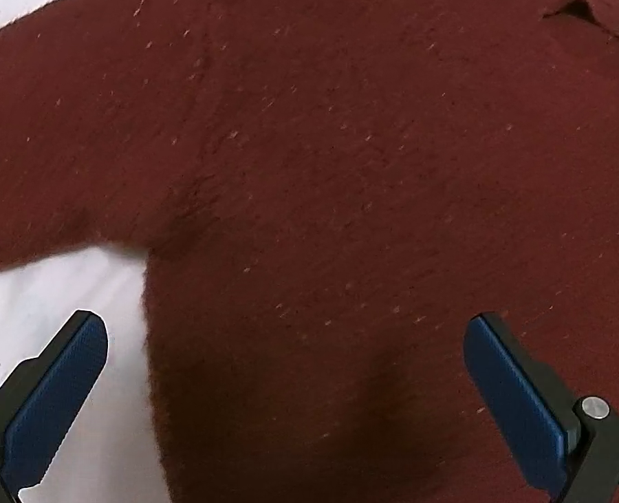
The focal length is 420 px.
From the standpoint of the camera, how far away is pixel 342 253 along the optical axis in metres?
0.164

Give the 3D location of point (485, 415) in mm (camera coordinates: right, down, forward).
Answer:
(71, 68, 152)

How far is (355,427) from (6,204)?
0.576ft

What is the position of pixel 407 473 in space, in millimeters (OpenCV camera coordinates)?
(39, 88, 146)

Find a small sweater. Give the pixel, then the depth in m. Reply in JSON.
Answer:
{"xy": [349, 175], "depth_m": 0.170}

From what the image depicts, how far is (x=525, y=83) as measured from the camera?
18.7 cm

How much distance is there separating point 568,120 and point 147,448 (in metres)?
0.248

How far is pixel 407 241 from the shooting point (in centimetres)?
16.6

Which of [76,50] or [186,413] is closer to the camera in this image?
[186,413]

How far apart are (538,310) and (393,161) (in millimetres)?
91

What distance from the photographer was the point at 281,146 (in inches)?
6.72

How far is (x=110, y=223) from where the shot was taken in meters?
0.155

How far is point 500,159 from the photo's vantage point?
0.177 meters

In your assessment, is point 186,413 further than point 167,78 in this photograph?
No

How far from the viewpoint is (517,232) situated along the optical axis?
0.170 metres

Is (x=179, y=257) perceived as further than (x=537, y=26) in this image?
No

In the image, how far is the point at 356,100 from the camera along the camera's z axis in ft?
0.583
